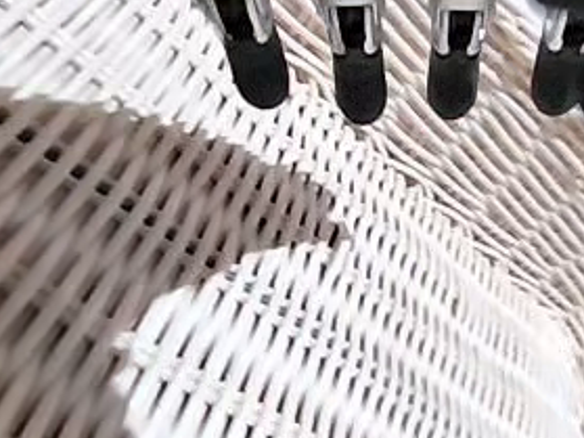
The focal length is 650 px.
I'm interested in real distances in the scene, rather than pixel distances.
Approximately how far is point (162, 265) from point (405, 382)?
80 mm

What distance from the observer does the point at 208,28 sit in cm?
19.9

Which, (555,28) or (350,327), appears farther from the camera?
(350,327)

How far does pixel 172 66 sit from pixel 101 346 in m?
0.082

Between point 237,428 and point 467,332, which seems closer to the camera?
point 237,428

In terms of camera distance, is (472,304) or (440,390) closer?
(440,390)

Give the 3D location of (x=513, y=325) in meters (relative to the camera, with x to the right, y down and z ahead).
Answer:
(0.087, 0.041, 0.245)

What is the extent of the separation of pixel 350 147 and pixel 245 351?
0.315ft

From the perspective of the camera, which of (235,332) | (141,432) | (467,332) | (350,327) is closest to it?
(141,432)

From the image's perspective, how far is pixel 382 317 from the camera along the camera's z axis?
7.64 inches

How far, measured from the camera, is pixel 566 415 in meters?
0.242

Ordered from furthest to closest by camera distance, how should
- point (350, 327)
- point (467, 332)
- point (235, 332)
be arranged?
point (467, 332) → point (350, 327) → point (235, 332)

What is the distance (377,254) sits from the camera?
0.207 metres

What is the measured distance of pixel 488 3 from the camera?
127mm

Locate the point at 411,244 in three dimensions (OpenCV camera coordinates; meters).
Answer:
(0.041, 0.008, 0.223)

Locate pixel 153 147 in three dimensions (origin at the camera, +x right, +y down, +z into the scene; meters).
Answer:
(-0.032, -0.017, 0.165)

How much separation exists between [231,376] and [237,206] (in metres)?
0.047

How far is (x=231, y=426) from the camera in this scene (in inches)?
5.56

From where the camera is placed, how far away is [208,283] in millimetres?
156

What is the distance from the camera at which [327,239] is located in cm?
19.3

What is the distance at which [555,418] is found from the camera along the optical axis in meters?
0.235

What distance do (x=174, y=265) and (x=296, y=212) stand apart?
0.155 ft

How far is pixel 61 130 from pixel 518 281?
0.189 metres
